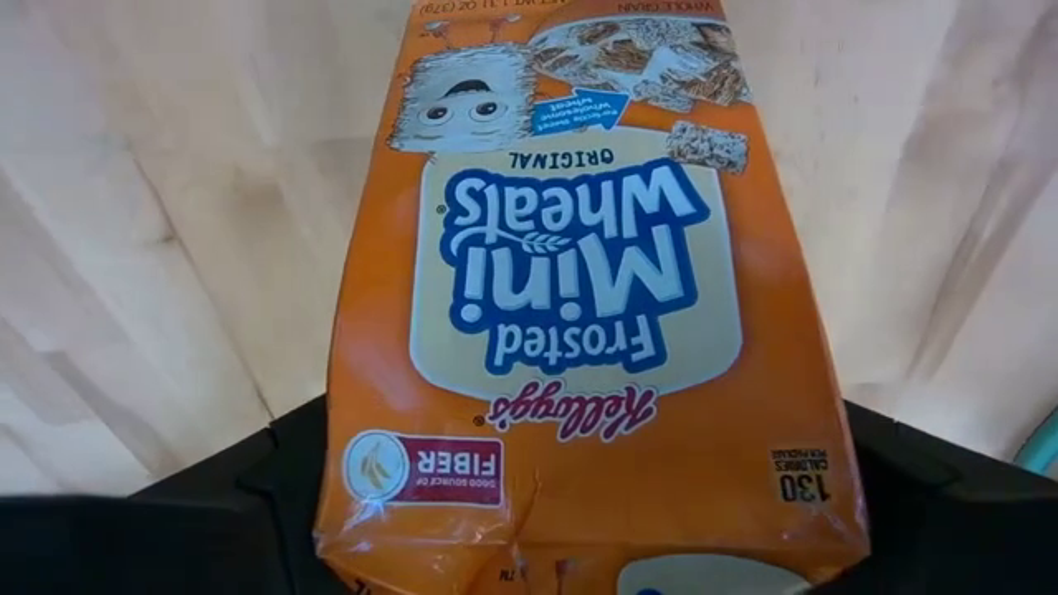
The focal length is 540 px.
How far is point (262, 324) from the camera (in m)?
0.224
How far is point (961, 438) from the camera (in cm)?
28.9
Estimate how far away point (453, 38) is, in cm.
9.7
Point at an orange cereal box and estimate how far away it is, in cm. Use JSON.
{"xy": [589, 447], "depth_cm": 6.3}
